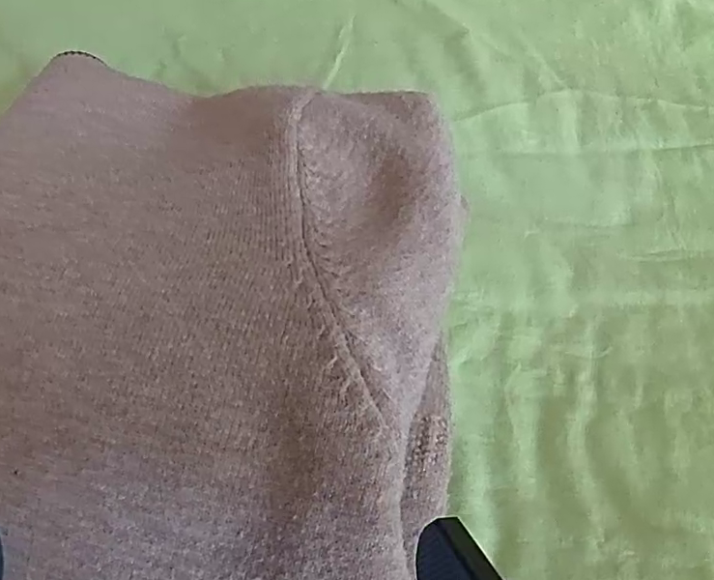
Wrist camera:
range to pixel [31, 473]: 15 cm
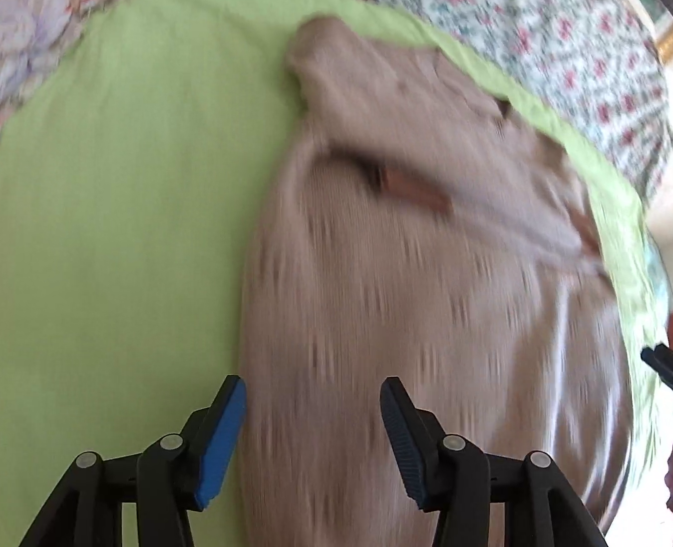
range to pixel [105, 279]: 13 cm
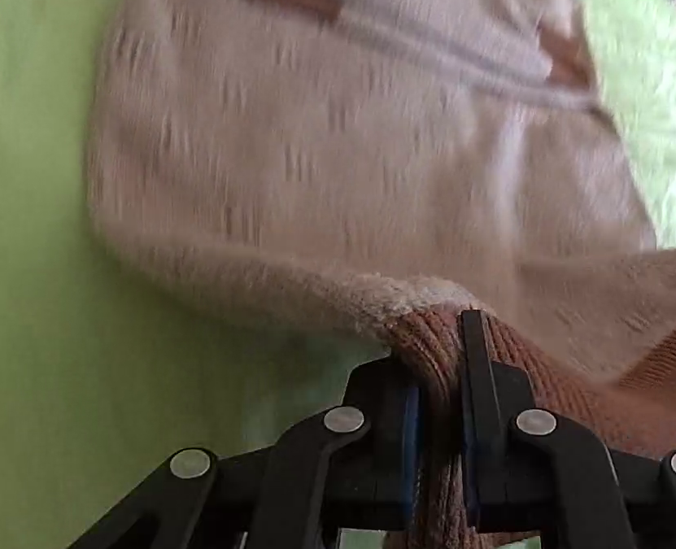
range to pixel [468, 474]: 8 cm
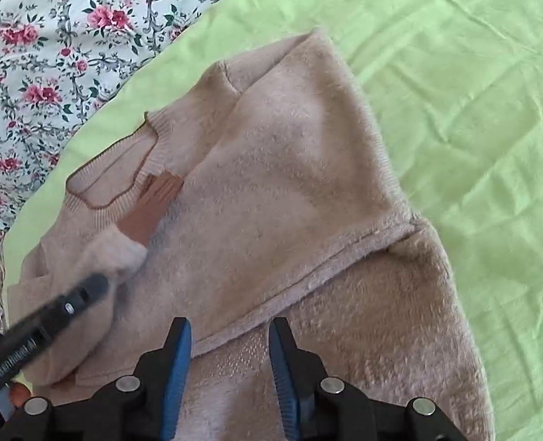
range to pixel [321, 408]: 7 cm
